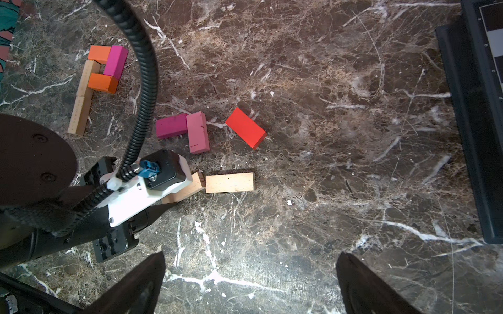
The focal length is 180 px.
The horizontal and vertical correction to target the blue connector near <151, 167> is 9.1 centimetres to the left and 1.1 centimetres up.
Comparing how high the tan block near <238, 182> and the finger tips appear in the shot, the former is higher.
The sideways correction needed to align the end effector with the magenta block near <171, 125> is 13.3 centimetres to the left.
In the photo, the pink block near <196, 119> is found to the left of the gripper.
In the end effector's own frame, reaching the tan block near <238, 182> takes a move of 1.7 centimetres to the left, 5.3 centimetres down and 15.5 centimetres forward.
